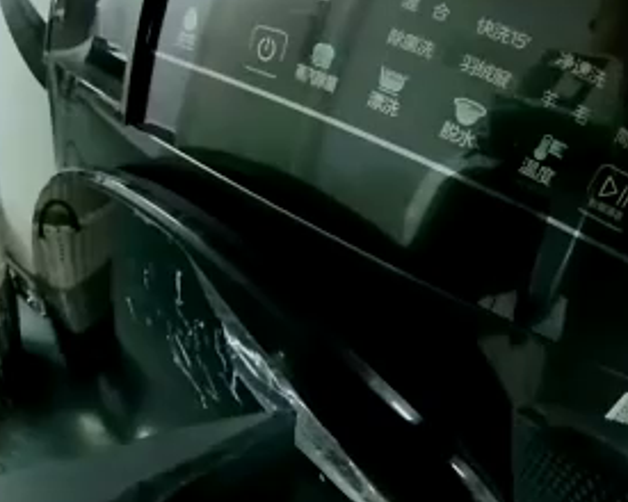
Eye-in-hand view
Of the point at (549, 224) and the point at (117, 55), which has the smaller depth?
the point at (549, 224)
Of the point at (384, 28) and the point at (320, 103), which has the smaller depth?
the point at (384, 28)
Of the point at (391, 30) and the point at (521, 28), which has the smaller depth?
the point at (521, 28)
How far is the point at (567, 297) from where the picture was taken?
9.8cm
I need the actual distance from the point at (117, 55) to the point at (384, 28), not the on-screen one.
16.2cm
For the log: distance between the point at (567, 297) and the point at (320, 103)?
11.4cm
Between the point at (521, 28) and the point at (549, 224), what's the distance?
6.3cm
